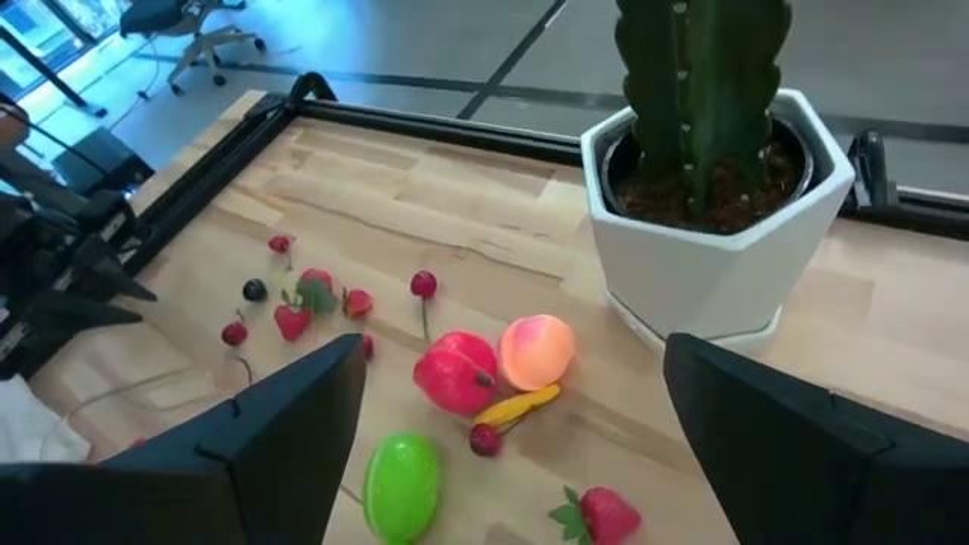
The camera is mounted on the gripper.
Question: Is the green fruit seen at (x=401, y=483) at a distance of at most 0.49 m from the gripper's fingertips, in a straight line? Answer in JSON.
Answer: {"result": true}

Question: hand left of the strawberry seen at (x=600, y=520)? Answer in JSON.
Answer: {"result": true}

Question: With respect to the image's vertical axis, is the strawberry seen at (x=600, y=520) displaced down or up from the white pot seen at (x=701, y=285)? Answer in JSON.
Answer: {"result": "down"}

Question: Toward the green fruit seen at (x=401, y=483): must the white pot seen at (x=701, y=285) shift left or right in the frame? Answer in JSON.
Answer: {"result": "left"}

